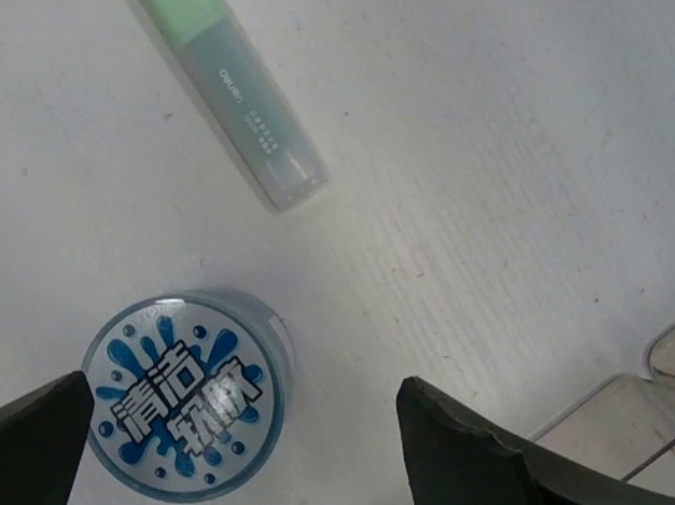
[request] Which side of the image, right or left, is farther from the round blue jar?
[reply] Right.
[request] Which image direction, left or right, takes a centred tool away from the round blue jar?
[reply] Right.
